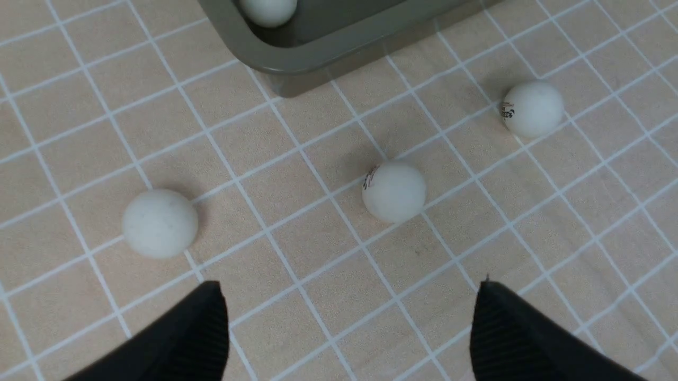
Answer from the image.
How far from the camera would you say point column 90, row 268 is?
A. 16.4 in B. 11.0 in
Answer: B
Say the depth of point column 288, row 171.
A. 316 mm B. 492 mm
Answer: A
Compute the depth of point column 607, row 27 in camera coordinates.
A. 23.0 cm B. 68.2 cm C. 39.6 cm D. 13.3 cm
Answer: C
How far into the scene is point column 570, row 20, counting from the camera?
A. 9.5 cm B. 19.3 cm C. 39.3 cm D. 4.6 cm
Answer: C
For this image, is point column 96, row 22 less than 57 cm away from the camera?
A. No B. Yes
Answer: B
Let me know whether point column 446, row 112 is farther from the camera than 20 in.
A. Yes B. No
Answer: B
